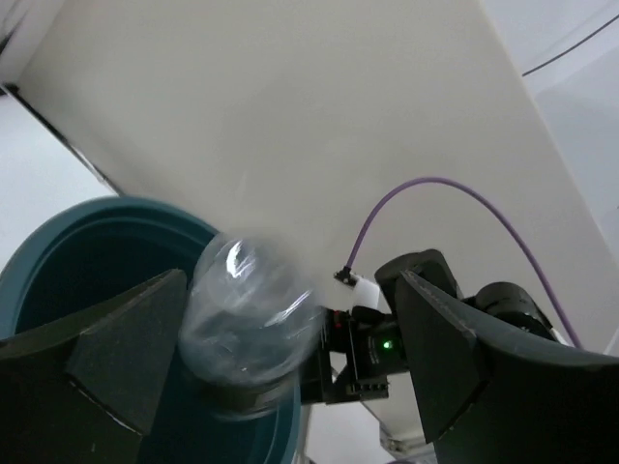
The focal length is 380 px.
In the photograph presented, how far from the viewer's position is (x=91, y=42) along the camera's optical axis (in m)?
0.542

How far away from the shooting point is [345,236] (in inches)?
25.44

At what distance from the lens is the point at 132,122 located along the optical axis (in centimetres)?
60.1

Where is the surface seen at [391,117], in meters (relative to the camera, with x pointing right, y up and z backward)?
(0.125, 0.165, -0.530)

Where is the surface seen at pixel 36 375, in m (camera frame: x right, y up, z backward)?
(-0.049, -0.026, -0.069)

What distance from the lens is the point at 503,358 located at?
67mm

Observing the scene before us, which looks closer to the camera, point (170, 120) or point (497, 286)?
point (497, 286)

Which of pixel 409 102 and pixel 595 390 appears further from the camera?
pixel 409 102

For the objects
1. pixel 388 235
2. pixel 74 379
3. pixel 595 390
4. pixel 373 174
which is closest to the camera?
pixel 595 390

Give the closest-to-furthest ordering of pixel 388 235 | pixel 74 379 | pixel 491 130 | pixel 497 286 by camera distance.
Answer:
pixel 74 379 → pixel 497 286 → pixel 491 130 → pixel 388 235

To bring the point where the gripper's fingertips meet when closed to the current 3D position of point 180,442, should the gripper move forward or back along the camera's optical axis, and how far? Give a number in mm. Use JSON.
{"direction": "forward", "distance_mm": 191}

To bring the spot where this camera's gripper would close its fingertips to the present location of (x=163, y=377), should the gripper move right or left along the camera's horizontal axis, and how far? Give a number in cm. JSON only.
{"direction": "left", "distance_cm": 4.2}

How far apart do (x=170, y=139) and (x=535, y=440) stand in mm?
628

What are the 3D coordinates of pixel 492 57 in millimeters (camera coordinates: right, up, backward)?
(236, 221, -466)

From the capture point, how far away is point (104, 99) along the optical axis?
586 mm

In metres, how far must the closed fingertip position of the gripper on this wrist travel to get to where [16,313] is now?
0.142

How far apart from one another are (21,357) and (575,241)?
2.247 ft

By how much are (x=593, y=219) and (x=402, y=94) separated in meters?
0.337

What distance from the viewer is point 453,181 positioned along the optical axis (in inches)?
21.93

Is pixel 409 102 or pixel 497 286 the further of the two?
pixel 409 102

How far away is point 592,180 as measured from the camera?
840 mm

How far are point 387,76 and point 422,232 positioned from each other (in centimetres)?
24.6

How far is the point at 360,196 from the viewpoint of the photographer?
0.603 m

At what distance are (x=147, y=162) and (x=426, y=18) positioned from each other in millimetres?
469

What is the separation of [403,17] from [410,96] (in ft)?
0.311

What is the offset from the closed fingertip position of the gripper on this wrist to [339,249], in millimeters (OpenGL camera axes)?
(71, -8, -513)

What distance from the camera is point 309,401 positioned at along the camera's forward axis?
41.1 centimetres
